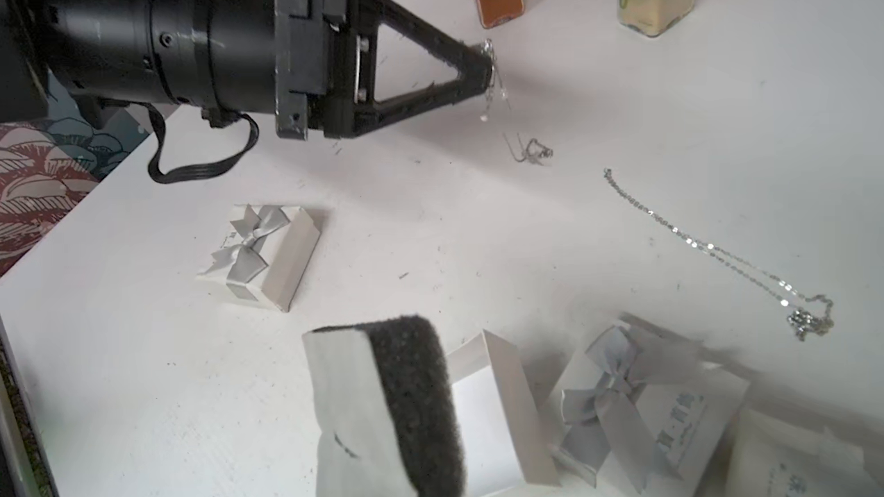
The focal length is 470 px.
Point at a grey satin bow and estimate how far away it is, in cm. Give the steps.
Pixel: (259, 223)
Opposite edges: (228, 281), (267, 206)
Apparent size = sqrt((267 - 228)^2 + (281 - 206)^2) = 85 px
Real size ≈ 6.4 cm
Distance = focal length * real size / apparent size = 470 * 6.4 / 85 = 35.4 cm
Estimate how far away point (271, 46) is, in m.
0.21
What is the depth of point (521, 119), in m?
0.38
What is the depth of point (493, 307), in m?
0.31
